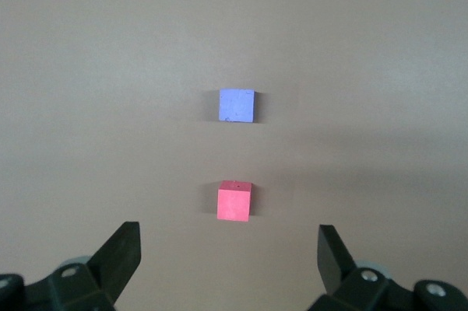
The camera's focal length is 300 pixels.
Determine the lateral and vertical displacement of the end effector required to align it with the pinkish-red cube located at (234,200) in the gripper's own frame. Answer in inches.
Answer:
0.6 left / 4.3 down
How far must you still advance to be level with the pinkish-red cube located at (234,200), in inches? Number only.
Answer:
15.5
